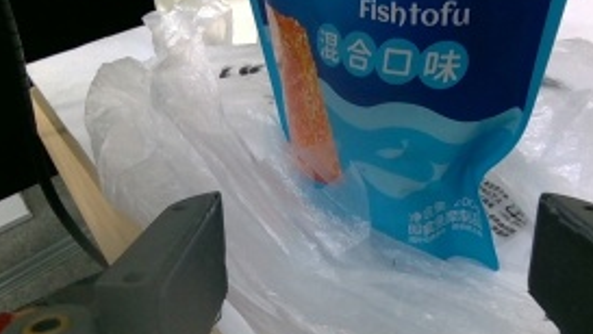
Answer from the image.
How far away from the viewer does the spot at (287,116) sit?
Close to 23.3 cm.
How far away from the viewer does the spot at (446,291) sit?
Close to 19.1 cm.
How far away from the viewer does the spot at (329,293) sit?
Close to 19.0 cm.
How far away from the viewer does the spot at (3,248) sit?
Close to 144.9 cm.
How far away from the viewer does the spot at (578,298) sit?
Close to 7.9 cm.
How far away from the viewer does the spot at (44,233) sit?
Close to 146.8 cm.
